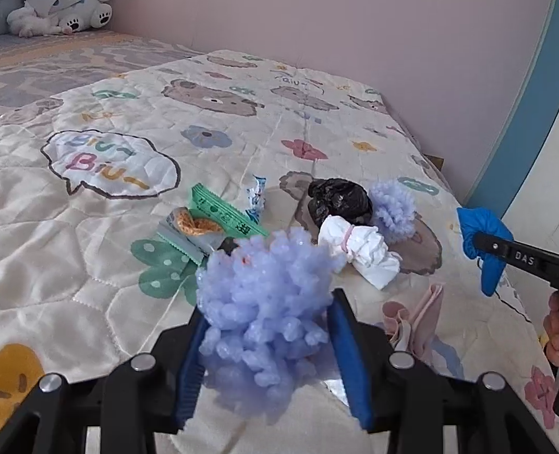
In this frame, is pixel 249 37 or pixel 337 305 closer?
pixel 337 305

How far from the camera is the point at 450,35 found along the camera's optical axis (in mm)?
1269

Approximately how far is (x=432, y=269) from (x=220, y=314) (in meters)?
0.33

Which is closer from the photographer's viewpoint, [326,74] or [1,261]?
[1,261]

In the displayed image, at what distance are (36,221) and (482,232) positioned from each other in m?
0.43

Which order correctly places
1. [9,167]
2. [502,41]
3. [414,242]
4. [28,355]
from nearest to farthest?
[28,355]
[9,167]
[414,242]
[502,41]

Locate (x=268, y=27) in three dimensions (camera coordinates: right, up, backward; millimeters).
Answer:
(-53, 1044, -1449)

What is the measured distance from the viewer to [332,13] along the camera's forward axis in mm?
1350

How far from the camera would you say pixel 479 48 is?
125.8cm

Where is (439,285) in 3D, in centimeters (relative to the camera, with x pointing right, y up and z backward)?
(10.7, -3.9, -19.3)

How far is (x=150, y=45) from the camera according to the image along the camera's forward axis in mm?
1328

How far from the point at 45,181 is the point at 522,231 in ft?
5.24

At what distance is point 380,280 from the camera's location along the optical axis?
292mm

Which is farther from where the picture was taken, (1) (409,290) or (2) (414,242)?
(2) (414,242)

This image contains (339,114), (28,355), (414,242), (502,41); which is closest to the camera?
(28,355)

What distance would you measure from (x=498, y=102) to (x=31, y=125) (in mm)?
1968

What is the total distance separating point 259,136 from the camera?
545mm

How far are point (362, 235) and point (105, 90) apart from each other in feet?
1.92

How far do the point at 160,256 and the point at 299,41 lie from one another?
1.58 m

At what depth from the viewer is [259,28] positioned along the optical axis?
1458 millimetres

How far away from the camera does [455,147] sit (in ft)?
5.18

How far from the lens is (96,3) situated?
52.29 inches

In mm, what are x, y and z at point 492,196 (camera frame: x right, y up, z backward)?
(1157, 162, -1457)
